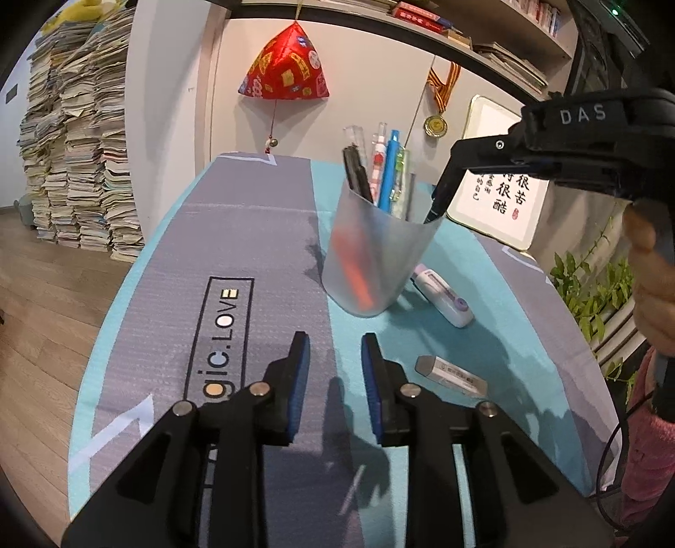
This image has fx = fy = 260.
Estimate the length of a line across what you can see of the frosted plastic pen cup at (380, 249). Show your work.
Real span: about 6.9 cm
Edges: (330, 237), (420, 259)
Span in pixels = sqrt((420 - 330)^2 + (259 - 237)^2) = 93 px
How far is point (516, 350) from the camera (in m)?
0.216
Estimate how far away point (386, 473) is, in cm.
12.0
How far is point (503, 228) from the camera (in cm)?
38.0
